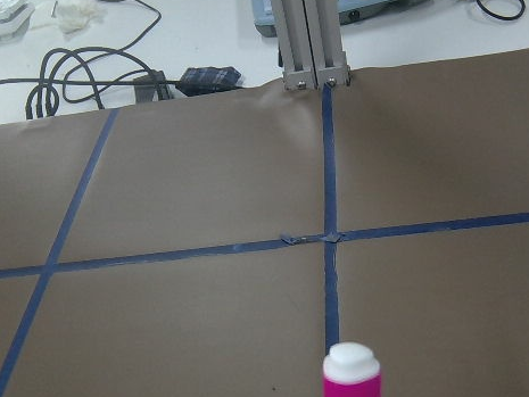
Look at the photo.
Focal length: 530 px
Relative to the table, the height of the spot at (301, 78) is 19 millimeters.
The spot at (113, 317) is 0 millimeters above the table.
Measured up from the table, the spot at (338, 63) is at 27 millimeters.
